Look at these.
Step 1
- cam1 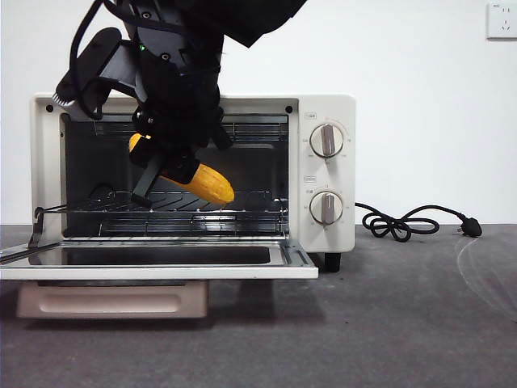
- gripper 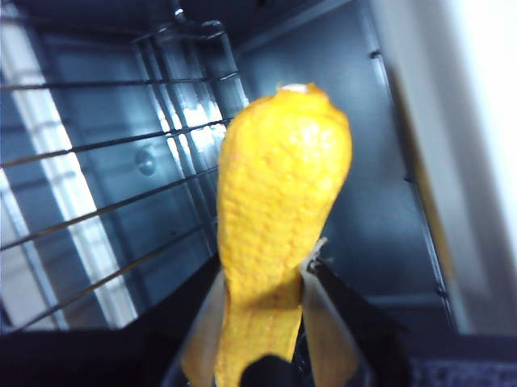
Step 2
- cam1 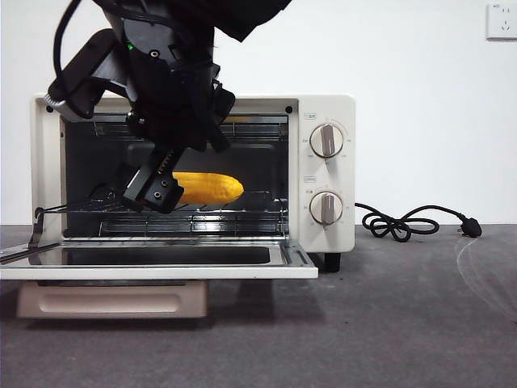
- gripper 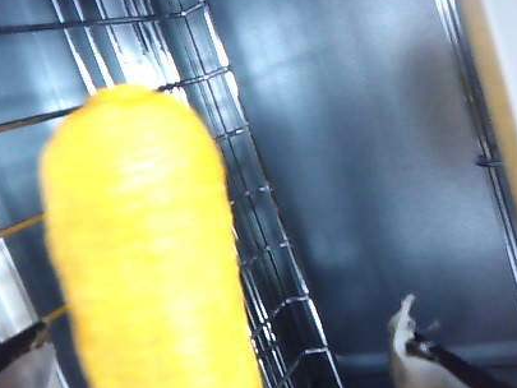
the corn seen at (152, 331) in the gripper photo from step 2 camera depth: 11.3 centimetres
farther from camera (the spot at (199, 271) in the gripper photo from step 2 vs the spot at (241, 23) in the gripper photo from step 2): The spot at (241, 23) in the gripper photo from step 2
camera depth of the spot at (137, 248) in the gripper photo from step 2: 11.3 centimetres
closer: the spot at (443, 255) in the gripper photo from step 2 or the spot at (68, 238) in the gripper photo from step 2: The spot at (68, 238) in the gripper photo from step 2
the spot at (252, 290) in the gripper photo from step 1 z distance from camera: 10.3 centimetres
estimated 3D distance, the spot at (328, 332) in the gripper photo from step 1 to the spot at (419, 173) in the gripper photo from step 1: 5.3 centimetres
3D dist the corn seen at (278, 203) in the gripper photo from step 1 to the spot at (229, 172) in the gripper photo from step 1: 1.5 centimetres
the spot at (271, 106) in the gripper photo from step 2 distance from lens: 31.5 centimetres
